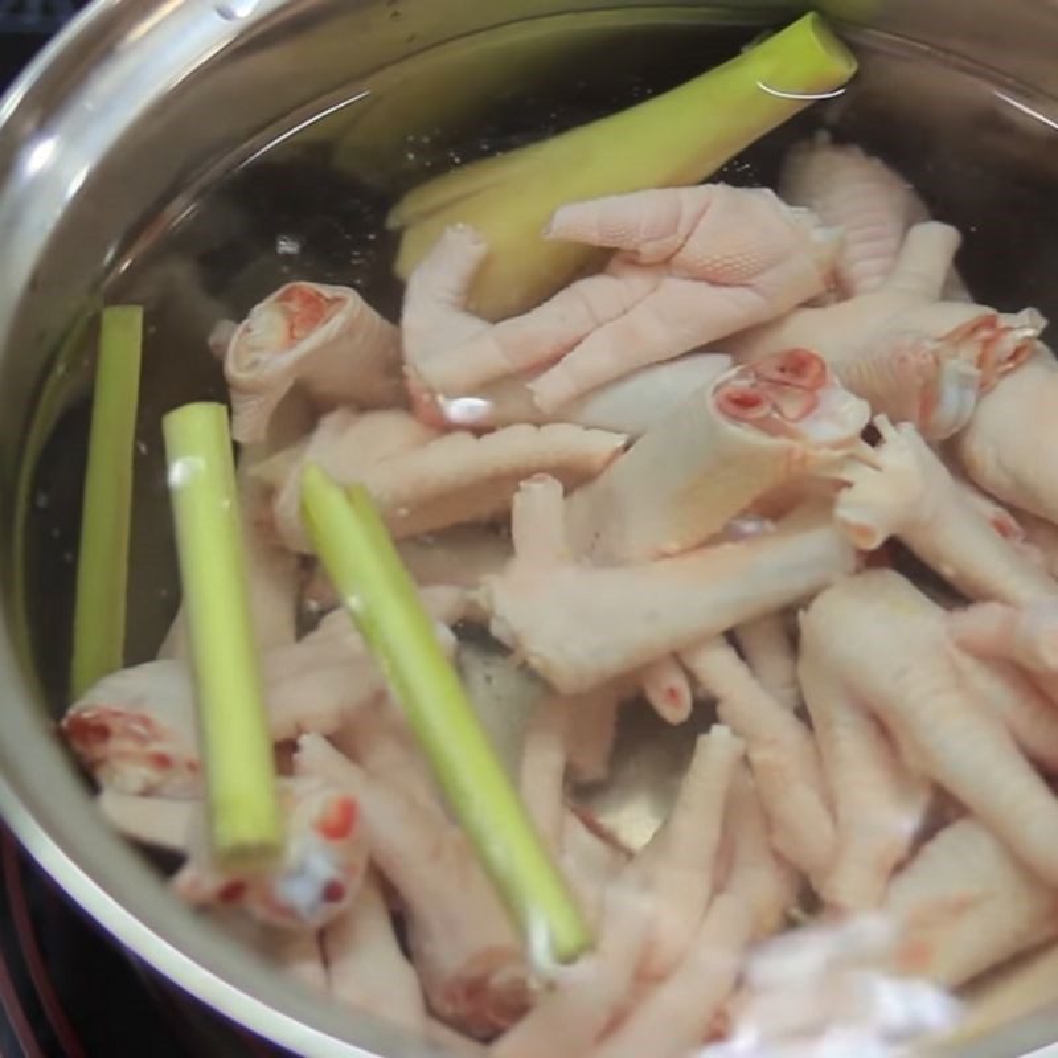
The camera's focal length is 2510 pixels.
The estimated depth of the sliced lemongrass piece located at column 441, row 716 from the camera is 40.3 centimetres.
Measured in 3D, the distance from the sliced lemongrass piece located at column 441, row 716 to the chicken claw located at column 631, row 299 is 10.8 centimetres.
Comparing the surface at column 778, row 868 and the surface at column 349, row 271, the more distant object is the surface at column 349, row 271.
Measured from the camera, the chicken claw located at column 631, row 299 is 47.5 centimetres away.
